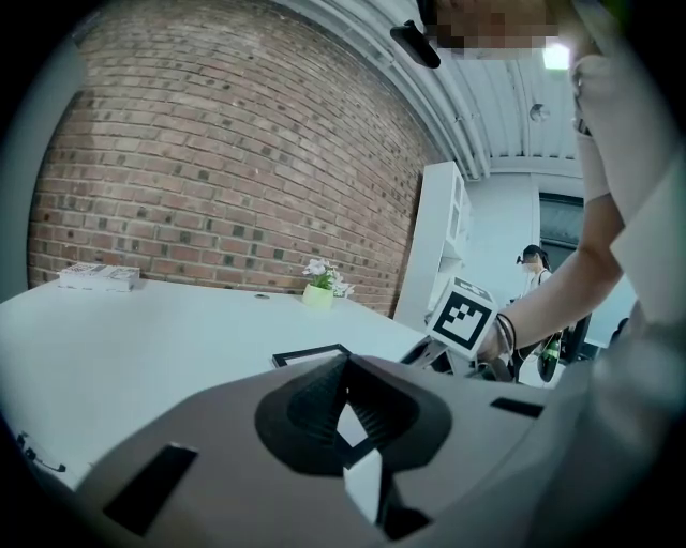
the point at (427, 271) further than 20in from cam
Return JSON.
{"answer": true}

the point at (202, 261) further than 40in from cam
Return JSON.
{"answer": false}

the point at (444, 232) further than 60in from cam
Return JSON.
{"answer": false}

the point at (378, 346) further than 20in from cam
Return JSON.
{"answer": false}

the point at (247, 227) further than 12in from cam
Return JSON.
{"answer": true}

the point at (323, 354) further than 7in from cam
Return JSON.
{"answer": true}

